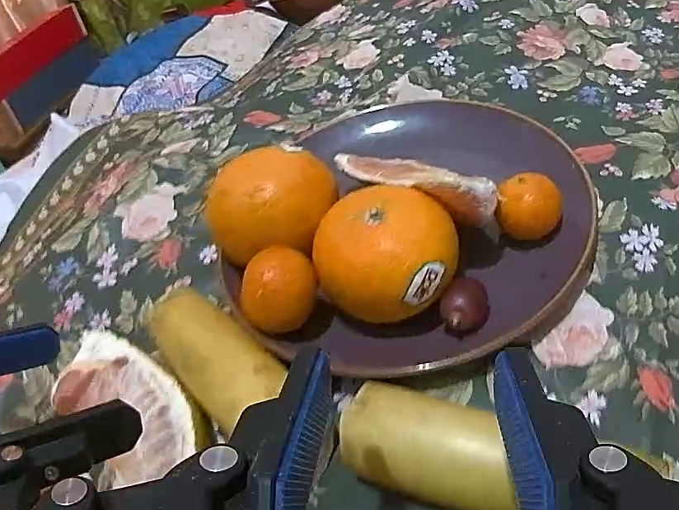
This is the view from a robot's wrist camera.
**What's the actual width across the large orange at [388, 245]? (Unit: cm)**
about 6.0 cm

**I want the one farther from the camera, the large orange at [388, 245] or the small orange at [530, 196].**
the small orange

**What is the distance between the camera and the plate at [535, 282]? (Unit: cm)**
about 22.0 cm

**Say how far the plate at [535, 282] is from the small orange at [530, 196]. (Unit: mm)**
about 40 mm

